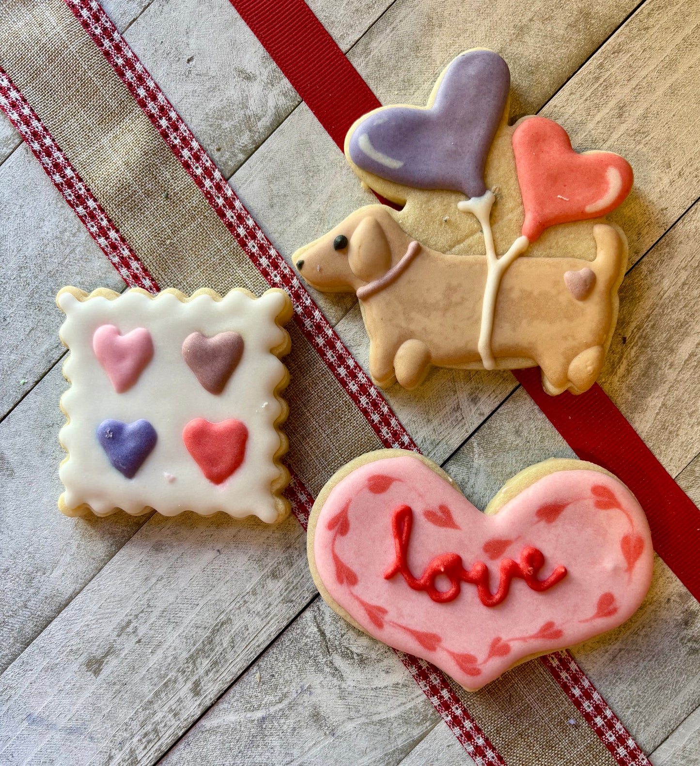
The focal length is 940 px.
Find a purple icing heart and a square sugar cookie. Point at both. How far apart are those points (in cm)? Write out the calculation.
Purple icing heart: at (439, 130), depth ≈ 27.1 cm
Square sugar cookie: at (176, 402), depth ≈ 27.5 cm
Gap across the image ≈ 11.0 cm
Depth gap = 27.5 - 27.1 = 0.4 cm
Total distance = sqrt(gap across the image^2 + depth gap^2) = sqrt(11.0^2 + 0.4^2) = 11.0 cm
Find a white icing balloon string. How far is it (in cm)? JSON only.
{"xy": [492, 269], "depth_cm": 27.2}
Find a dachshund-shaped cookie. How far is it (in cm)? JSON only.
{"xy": [451, 302], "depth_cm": 27.3}
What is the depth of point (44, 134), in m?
0.29
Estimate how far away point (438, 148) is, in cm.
27.1
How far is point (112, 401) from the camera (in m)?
0.28
